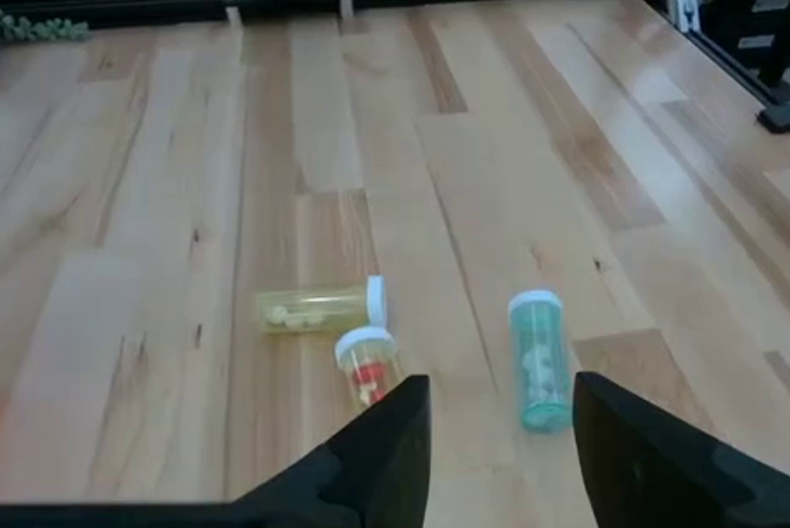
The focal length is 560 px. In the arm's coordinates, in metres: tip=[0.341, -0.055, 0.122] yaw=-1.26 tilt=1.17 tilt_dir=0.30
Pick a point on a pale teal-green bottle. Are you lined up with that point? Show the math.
Pale teal-green bottle: pixel (538, 359)
Spot straight below the gripper: below the image
Offset right in the image ≈ 0.028 m
Offset up in the image ≈ 0.100 m
Image right, in the arm's axes = (cos(yaw), sin(yaw)) = (cos(-1.26), sin(-1.26)) = (0.306, -0.952)
Image up, in the arm's axes = (-sin(yaw), cos(yaw)) = (0.952, 0.306)
Move = offset right * image right + offset up * image up = 0.028 * (0.306, -0.952) + 0.100 * (0.952, 0.306) = (0.104, 0.004) m
New position = tip + move = (0.341, -0.055) + (0.104, 0.004) = (0.445, -0.051) m
Distance to move = sqrt(0.104^2 + 0.004^2) = 0.104 m
Lined up (within 0.02 m)? 0.104 >= 0.02, so no
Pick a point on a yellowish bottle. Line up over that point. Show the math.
Yellowish bottle: pixel (315, 309)
Spot straight below the gripper: below the image
Offset right in the image ≈ -0.080 m
Offset up in the image ≈ 0.134 m
Image right, in the arm's axes = (cos(yaw), sin(yaw)) = (cos(-1.26), sin(-1.26)) = (0.306, -0.952)
Image up, in the arm's axes = (-sin(yaw), cos(yaw)) = (0.952, 0.306)
Move = offset right * image right + offset up * image up = -0.080 * (0.306, -0.952) + 0.134 * (0.952, 0.306) = (0.103, 0.117) m
New position = tip + move = (0.341, -0.055) + (0.103, 0.117) = (0.444, 0.062) m
Distance to move = sqrt(0.103^2 + 0.117^2) = 0.156 m
Lined up already (within 0.02 m)? 0.156 >= 0.02, so no
